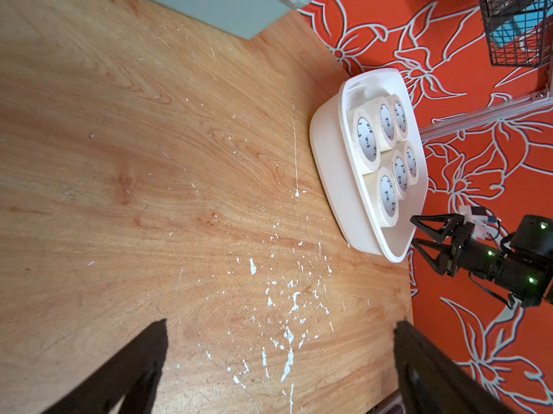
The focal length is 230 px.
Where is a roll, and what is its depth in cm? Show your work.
Position in the image: (378, 181)
Opposite edges: (376, 172), (391, 226)
Apparent span = √((391 - 376)² + (226 - 172)²) = 56 px
Real span ≈ 10.7 cm
Distance from the camera = focal length · real span / apparent span = 230 · 10.7 / 56 = 43.9 cm
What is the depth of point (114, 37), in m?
0.221
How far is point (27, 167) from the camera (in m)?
0.168
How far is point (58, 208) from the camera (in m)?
0.176
